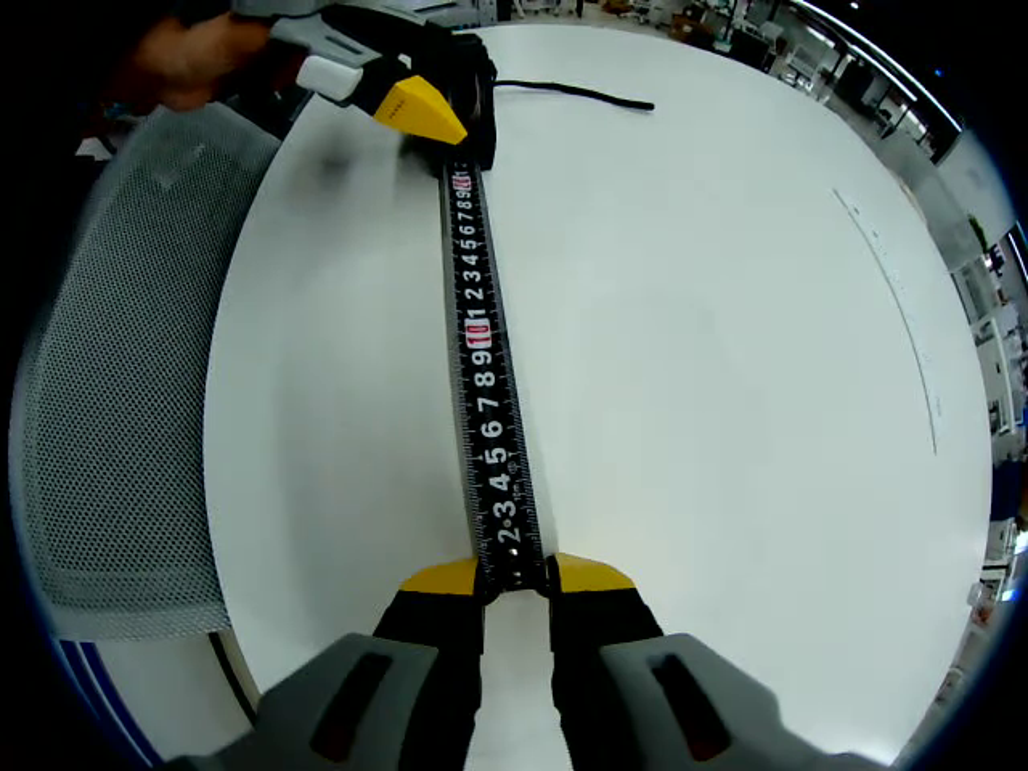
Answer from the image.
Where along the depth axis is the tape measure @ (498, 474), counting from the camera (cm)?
Looks like 11.9 cm.
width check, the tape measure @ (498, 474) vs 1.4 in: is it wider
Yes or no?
no
